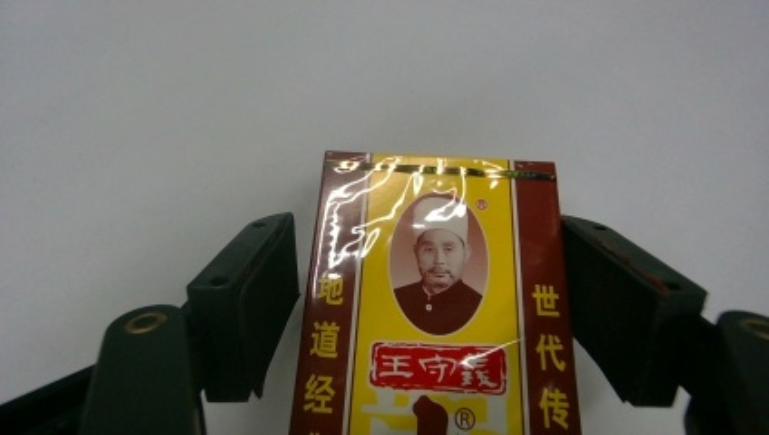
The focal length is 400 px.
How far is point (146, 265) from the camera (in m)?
0.114
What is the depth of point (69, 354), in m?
0.105
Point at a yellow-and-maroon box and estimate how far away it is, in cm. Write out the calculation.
Pixel: (436, 352)
Edges: (307, 293), (566, 293)
Apparent size = 566 - 307 = 259 px
Physical size ≈ 5.6 cm
Depth = focal length * physical size / apparent size = 400 * 5.6 / 259 = 8.6 cm
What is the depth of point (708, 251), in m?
0.114
